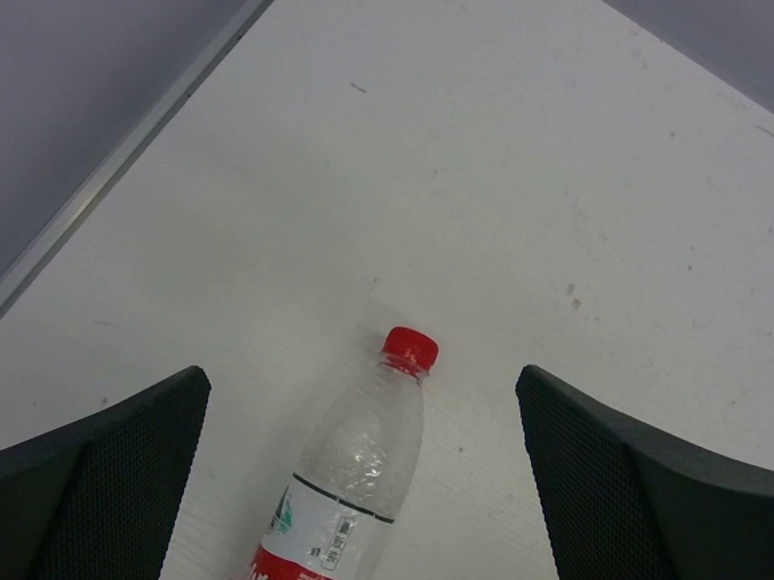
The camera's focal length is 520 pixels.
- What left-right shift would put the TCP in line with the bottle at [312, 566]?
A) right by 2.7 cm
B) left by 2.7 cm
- B
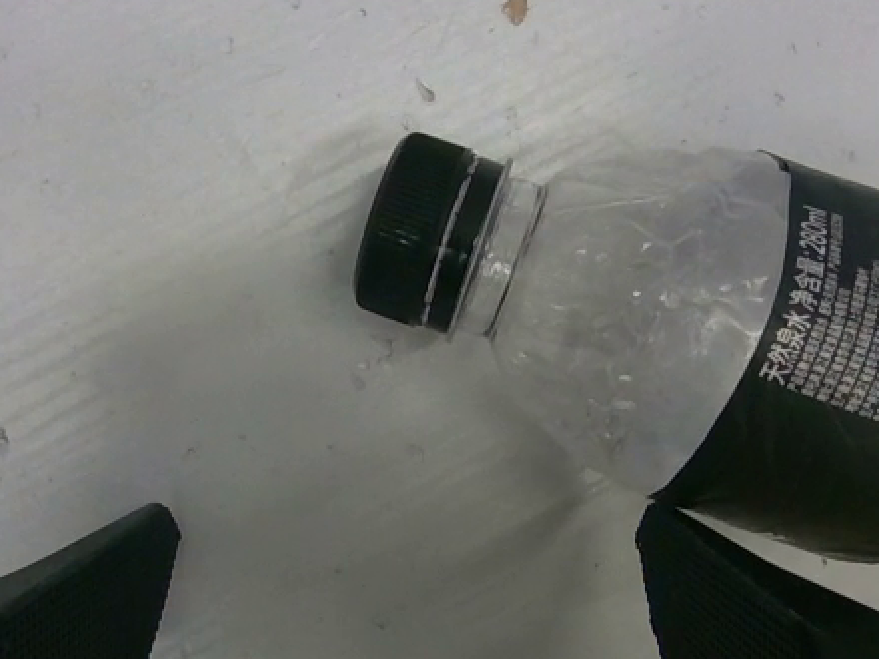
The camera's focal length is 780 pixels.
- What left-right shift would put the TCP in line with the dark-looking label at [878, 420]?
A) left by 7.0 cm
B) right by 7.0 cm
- B
